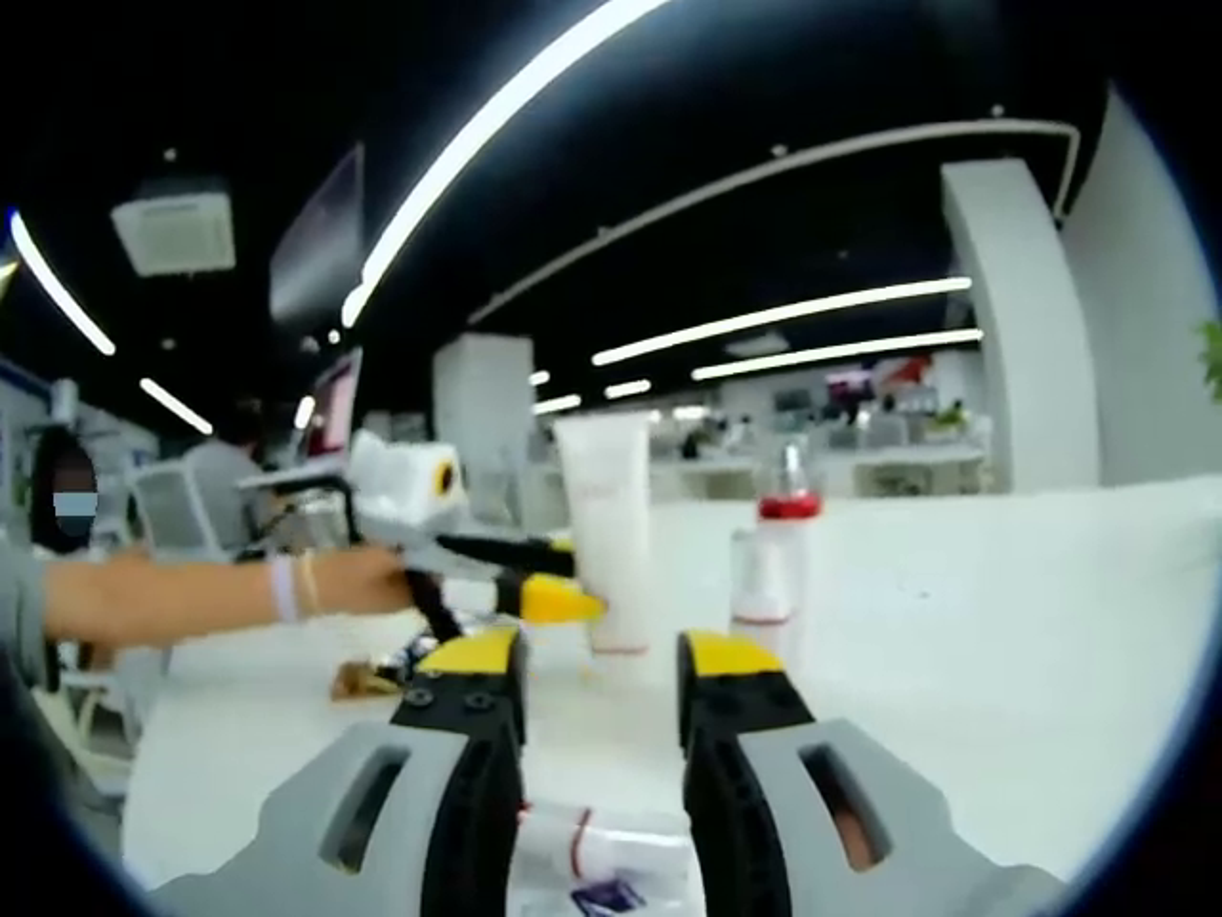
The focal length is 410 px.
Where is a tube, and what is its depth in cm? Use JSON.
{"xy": [604, 449], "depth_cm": 25.6}
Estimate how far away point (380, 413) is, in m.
4.684
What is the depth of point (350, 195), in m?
0.595
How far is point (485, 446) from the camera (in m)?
4.451
